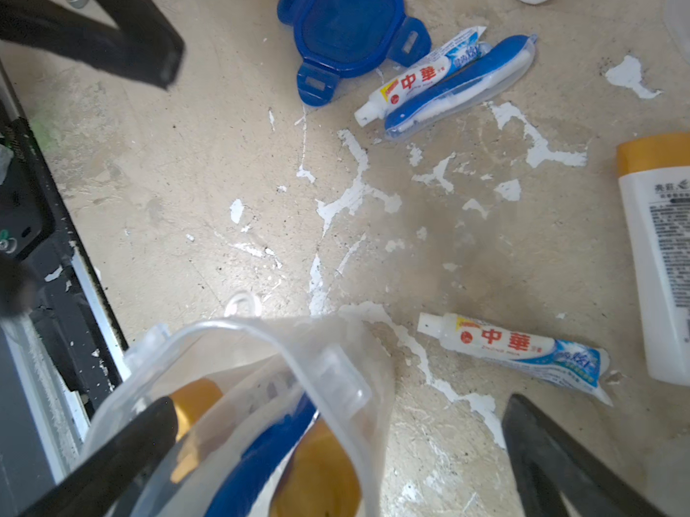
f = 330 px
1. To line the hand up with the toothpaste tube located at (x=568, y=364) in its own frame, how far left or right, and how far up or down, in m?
0.121 m to the right, 0.050 m down
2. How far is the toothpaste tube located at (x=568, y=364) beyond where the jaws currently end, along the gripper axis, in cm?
~6.4 cm
